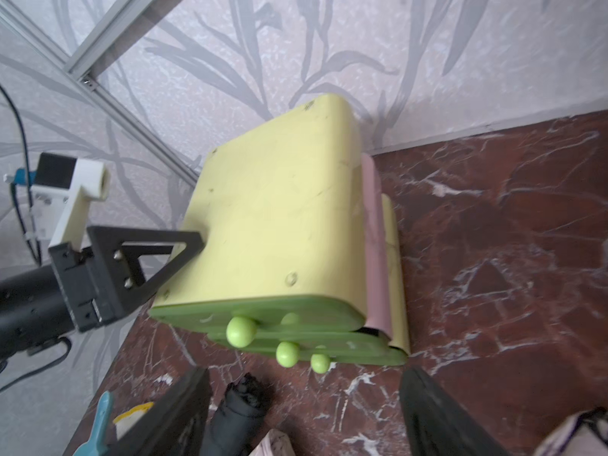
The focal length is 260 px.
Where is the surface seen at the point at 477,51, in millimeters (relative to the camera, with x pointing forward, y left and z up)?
(369, -249, 236)

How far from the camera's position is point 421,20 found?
35.9 cm

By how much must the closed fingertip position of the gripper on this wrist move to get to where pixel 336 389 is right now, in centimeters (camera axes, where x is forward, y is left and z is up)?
(23.5, -4.1, -14.4)

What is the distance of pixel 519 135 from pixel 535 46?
10.5cm

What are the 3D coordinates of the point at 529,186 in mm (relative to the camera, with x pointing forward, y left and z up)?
(339, -298, 51)

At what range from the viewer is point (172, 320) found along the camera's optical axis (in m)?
0.239

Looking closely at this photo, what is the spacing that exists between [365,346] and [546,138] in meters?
0.379

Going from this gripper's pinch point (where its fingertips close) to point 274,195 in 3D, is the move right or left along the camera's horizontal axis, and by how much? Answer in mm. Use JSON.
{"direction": "left", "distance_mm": 25}

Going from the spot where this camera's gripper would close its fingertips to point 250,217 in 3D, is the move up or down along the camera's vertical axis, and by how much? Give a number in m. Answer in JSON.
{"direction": "up", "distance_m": 0.059}

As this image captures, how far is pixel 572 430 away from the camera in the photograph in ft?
0.641

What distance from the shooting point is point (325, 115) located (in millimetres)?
238

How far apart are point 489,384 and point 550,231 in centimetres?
18.2

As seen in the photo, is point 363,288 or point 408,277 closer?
point 363,288

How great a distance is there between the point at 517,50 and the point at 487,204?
0.202 meters

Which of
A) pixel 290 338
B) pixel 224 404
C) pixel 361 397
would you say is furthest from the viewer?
pixel 224 404

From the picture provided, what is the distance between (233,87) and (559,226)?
0.572 meters

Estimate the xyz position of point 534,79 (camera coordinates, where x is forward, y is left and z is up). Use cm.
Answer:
(37.3, -33.5, 20.1)

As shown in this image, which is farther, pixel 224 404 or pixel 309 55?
pixel 309 55

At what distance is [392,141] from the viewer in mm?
523

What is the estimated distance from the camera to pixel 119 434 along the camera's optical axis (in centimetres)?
44.7

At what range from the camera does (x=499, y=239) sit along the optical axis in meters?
0.324

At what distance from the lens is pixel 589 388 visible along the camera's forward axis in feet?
0.745

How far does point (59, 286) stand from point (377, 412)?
326 mm

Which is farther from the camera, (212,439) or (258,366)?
(258,366)

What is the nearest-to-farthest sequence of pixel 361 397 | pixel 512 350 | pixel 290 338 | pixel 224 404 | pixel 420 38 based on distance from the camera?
pixel 290 338 → pixel 512 350 → pixel 361 397 → pixel 224 404 → pixel 420 38

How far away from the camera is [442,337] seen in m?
0.301

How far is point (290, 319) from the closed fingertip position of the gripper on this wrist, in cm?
10.1
